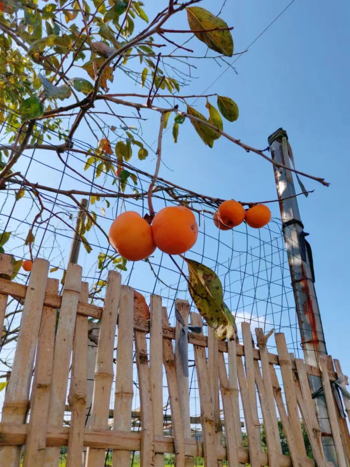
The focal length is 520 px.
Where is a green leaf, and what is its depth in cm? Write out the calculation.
Position in the image: (209, 299)
Edges: (181, 255), (228, 338)
Apparent size = √((228 - 181)² + (338 - 255)²) = 95 px
Physical size ≈ 15.3 cm
Depth = focal length · physical size / apparent size = 520 · 15.3 / 95 = 83.7 cm
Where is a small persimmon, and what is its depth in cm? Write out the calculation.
Position in the image: (174, 229)
Edges: (174, 254), (175, 206)
Apparent size = √((175 - 174)² + (254 - 206)²) = 48 px
Physical size ≈ 6.6 cm
Depth = focal length · physical size / apparent size = 520 · 6.6 / 48 = 71.5 cm
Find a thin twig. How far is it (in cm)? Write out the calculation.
Position in the image: (156, 167)
Edges: (150, 216), (163, 113)
Apparent size = √((163 - 150)² + (216 - 113)²) = 104 px
Physical size ≈ 14.8 cm
Depth = focal length · physical size / apparent size = 520 · 14.8 / 104 = 74.0 cm
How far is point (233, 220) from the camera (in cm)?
103.0
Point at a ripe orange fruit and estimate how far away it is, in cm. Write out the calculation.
Position in the image: (131, 236)
Edges: (119, 215), (144, 258)
Apparent size = √((144 - 119)² + (258 - 215)²) = 50 px
Physical size ≈ 6.9 cm
Depth = focal length · physical size / apparent size = 520 · 6.9 / 50 = 71.8 cm
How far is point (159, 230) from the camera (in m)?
0.707
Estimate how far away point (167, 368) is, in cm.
106.3
